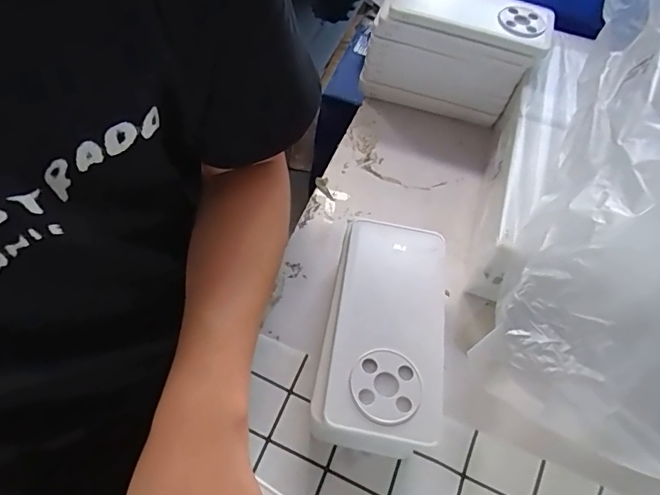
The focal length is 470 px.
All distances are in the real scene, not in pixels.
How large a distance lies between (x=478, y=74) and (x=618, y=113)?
0.19 metres

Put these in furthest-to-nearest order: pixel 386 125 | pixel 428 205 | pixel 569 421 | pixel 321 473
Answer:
pixel 386 125 > pixel 428 205 > pixel 321 473 > pixel 569 421

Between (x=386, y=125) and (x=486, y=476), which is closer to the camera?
(x=486, y=476)

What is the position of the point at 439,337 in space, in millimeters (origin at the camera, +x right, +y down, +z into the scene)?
(79, 66, 351)

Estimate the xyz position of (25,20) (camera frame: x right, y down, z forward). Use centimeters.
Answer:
(-24.2, -18.0, 35.9)

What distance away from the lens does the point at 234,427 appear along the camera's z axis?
277mm

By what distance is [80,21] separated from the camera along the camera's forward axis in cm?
36.4

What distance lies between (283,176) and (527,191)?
0.688ft

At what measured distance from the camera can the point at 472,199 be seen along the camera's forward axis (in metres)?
0.51

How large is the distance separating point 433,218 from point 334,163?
0.12 meters

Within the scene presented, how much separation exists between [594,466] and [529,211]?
0.625 feet

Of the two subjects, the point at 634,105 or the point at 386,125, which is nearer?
the point at 634,105

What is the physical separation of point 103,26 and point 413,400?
370 millimetres

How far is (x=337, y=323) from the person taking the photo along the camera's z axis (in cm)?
34.9

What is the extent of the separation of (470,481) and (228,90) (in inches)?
13.75

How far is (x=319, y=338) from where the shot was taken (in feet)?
1.32

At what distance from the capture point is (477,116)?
1.829ft

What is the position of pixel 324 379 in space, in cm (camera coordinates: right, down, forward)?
(-0.4, 9.0, 32.8)

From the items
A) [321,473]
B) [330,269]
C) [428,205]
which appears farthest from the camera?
[428,205]

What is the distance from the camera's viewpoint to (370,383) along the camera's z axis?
325mm

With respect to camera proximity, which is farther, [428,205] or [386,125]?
[386,125]

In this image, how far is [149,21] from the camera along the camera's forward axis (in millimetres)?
363

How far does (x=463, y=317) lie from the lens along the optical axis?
1.430 feet
